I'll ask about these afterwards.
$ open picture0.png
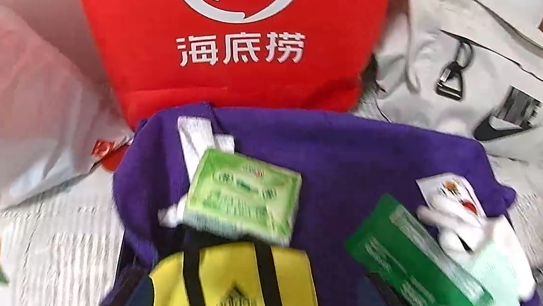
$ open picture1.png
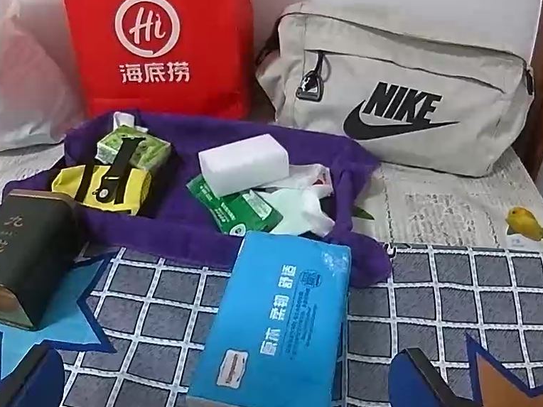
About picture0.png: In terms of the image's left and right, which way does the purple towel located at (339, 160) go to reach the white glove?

Right.

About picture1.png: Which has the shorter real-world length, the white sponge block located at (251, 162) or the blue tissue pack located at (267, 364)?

The white sponge block.

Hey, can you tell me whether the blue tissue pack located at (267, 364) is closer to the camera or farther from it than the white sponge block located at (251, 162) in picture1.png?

Closer.

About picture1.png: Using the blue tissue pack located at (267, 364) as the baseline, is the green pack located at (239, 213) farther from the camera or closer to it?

Farther.

